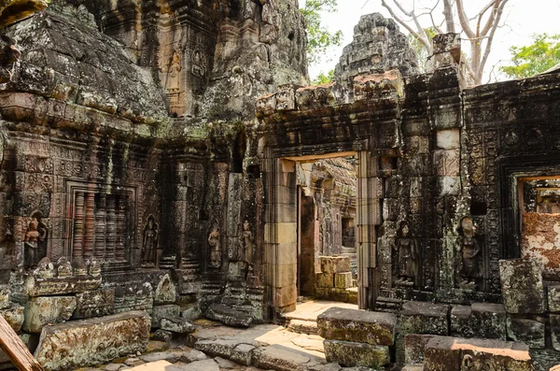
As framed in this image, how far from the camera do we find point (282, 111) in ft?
24.5

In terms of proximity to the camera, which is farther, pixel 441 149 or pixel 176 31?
pixel 176 31

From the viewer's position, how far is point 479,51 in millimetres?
15445

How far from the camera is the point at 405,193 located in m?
6.54

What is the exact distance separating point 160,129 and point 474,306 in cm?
560

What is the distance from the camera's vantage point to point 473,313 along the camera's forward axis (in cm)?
509

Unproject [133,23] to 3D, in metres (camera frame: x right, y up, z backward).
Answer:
(-2.82, 3.11, -8.80)

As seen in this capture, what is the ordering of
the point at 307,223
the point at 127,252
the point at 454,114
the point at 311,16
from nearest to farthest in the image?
the point at 454,114, the point at 127,252, the point at 307,223, the point at 311,16

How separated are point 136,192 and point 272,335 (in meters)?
3.26

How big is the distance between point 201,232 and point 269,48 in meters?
3.82

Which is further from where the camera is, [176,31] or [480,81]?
[480,81]

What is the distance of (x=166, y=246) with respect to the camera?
8047mm

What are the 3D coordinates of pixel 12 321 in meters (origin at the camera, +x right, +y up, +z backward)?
(-3.11, -1.57, -5.30)

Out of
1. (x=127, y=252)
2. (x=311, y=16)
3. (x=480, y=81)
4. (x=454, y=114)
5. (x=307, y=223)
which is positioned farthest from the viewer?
(x=311, y=16)

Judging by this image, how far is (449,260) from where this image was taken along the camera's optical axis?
615cm

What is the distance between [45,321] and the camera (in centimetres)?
549

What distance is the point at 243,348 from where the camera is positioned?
238 inches

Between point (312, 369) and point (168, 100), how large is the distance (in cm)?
548

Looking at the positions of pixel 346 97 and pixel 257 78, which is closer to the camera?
pixel 346 97

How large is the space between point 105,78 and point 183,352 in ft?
14.7

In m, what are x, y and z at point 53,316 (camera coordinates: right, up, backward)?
(-2.77, -1.60, -5.59)

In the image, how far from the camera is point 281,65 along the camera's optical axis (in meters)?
9.23

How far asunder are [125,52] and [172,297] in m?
4.62
